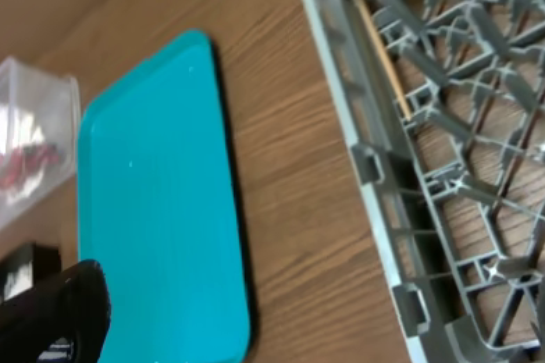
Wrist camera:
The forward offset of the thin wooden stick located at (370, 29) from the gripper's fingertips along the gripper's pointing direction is 35 centimeters.
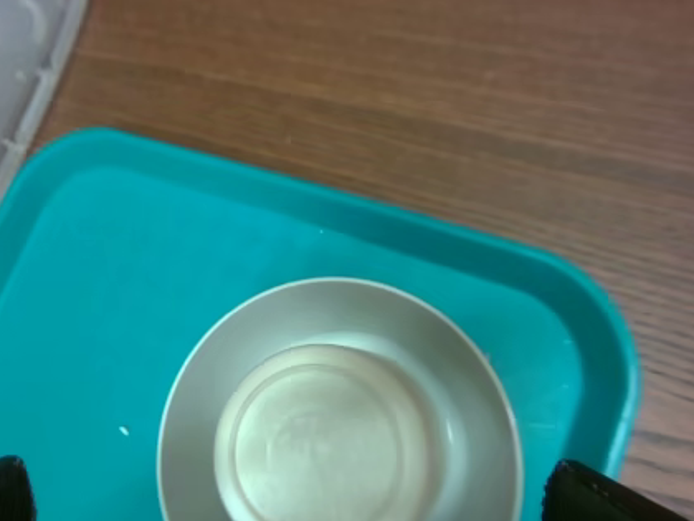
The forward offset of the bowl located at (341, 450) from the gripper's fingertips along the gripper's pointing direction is 10 centimeters.
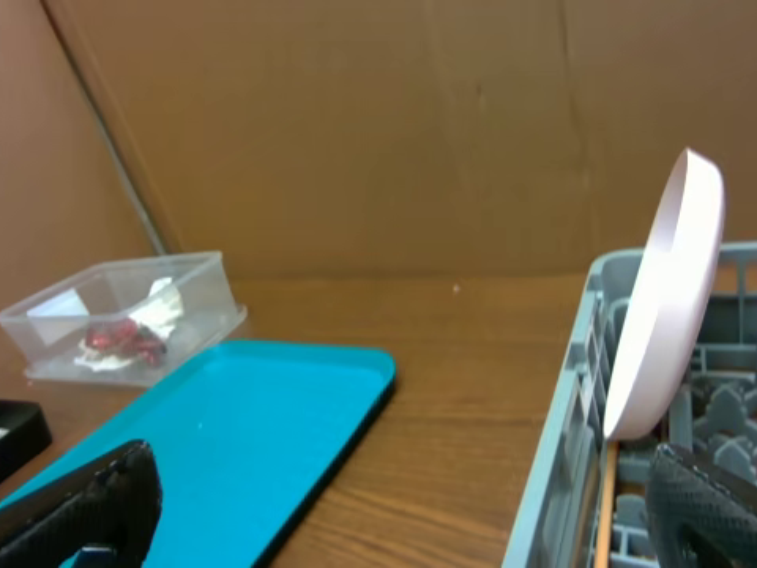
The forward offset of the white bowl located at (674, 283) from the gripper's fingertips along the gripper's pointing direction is 15 centimeters.
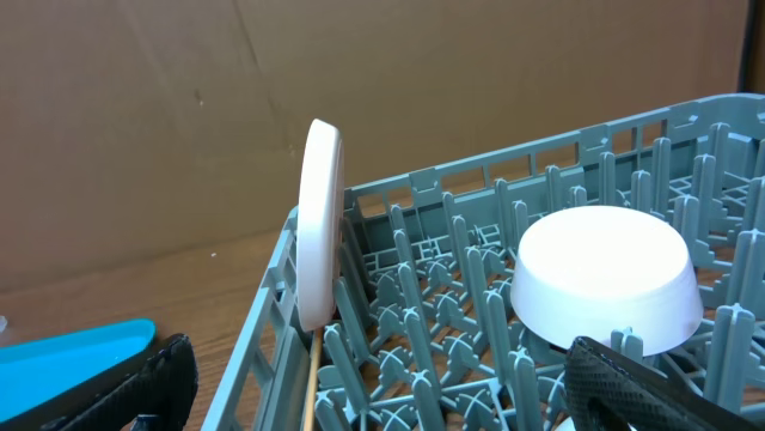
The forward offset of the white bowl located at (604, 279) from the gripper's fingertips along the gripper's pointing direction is 12 centimeters.
